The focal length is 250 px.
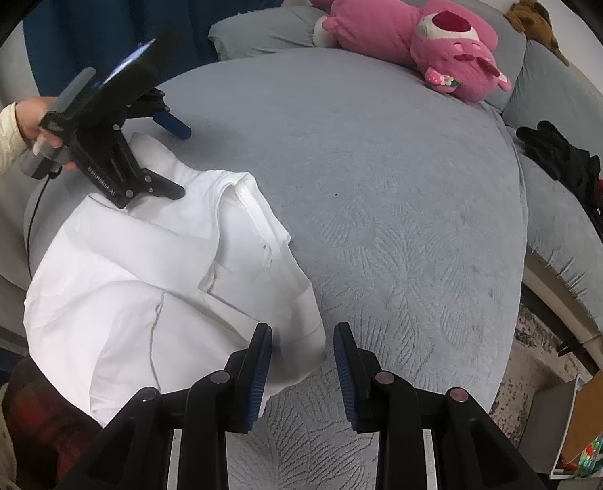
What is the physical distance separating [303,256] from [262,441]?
0.435ft

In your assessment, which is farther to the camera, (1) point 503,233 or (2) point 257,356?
(1) point 503,233

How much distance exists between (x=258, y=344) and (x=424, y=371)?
0.409 ft

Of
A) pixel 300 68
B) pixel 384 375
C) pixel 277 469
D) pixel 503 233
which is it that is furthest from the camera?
pixel 300 68

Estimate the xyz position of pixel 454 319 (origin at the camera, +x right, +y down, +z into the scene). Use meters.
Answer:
(0.123, 0.057, 0.166)

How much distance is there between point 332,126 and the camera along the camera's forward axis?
28.4 centimetres

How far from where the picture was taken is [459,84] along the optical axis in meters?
0.443

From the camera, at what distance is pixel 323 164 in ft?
0.784

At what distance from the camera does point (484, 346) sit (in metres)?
0.153

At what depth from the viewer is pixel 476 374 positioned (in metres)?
0.141

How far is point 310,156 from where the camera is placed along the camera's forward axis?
24.7 cm

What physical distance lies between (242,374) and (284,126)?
0.278 meters

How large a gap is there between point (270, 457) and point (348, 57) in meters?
0.772

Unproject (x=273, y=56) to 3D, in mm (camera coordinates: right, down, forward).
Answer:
(-68, -472, 491)

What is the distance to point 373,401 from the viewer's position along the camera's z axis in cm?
6.4

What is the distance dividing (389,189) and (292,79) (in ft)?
1.012

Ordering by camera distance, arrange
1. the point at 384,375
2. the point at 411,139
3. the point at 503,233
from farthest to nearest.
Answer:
the point at 411,139, the point at 503,233, the point at 384,375

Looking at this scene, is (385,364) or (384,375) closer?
(384,375)

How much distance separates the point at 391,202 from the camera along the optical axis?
215mm

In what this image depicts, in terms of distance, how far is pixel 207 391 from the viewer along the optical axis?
0.064 metres

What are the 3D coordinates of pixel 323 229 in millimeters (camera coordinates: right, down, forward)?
(17, -13, 196)

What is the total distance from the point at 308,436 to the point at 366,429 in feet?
0.295

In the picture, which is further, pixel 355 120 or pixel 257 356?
pixel 355 120
